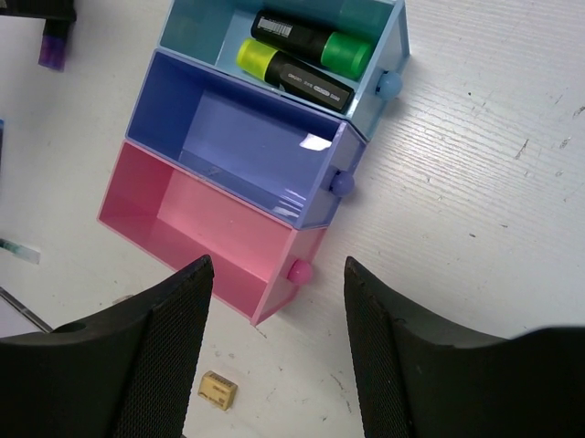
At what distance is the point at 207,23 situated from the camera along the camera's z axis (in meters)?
0.300

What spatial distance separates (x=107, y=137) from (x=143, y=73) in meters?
0.080

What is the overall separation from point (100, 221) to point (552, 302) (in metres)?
0.349

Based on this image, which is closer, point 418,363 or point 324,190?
point 418,363

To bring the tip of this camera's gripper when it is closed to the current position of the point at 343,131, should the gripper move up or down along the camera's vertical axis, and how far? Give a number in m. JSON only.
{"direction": "up", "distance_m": 0.073}

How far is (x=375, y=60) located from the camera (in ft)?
0.689

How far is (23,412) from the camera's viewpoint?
5.0 cm

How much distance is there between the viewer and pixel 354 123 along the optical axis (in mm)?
227

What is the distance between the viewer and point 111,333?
7.1cm

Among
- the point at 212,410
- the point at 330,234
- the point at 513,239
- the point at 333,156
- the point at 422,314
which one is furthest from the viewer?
the point at 212,410

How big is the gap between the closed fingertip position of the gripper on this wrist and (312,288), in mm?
164

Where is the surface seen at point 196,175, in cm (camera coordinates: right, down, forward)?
(-7.0, -3.6, 26.3)

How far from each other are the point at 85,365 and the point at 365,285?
7.7 centimetres

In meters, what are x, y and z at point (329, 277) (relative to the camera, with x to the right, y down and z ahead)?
(0.031, 0.045, 0.302)

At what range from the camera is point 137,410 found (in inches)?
3.07

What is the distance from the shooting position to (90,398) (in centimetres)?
6.1

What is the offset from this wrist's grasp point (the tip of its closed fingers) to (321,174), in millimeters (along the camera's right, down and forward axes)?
(24, -48, 74)

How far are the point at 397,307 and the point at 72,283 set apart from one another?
431mm

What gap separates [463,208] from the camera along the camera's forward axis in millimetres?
263

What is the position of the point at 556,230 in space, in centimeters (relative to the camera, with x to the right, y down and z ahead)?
(18.1, 0.4, 24.3)

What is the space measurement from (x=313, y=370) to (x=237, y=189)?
16.9cm

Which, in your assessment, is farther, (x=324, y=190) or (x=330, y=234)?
(x=330, y=234)

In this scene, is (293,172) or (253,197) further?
(293,172)

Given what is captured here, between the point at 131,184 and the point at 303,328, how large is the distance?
196 millimetres

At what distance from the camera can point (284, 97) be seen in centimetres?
23.9

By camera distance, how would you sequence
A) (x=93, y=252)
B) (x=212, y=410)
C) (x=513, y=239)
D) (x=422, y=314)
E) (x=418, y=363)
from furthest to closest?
(x=93, y=252) → (x=212, y=410) → (x=513, y=239) → (x=422, y=314) → (x=418, y=363)

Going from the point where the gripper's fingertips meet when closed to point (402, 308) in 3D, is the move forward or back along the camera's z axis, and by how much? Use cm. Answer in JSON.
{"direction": "back", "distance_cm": 5.8}
